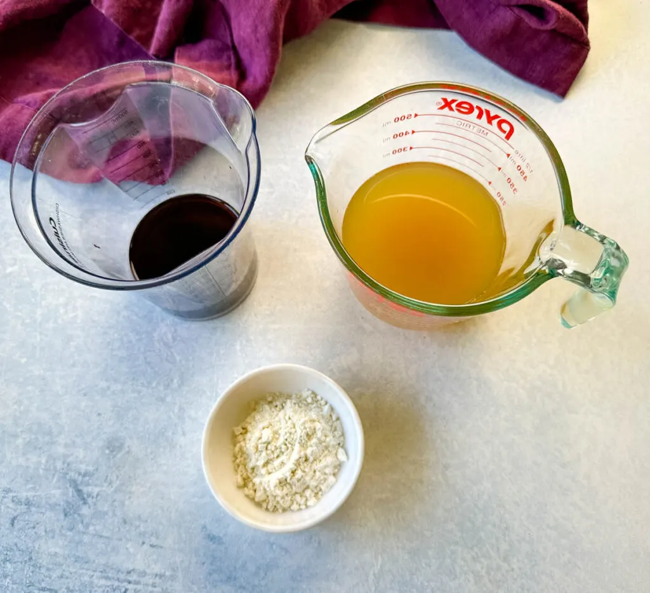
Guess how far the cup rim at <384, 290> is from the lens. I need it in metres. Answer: 0.330 m.
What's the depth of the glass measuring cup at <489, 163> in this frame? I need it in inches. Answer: 15.3 in.
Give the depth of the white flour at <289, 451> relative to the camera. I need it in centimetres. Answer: 37.9 cm.
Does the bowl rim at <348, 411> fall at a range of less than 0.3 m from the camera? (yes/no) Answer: No.
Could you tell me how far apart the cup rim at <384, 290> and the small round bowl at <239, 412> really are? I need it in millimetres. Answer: 115 mm.
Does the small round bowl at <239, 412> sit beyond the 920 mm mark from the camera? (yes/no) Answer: No.
